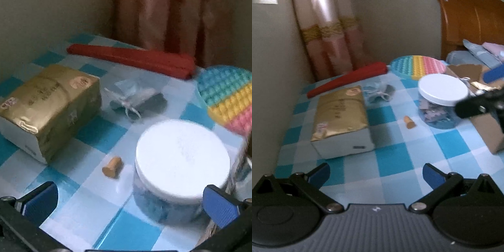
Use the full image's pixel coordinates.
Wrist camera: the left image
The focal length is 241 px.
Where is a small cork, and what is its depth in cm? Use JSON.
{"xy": [110, 167], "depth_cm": 28.9}
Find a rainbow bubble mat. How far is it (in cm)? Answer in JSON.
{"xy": [242, 99], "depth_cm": 40.9}
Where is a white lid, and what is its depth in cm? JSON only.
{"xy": [183, 157], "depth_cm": 23.3}
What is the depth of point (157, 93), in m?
0.385
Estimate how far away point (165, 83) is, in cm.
44.3
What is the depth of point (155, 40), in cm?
58.0
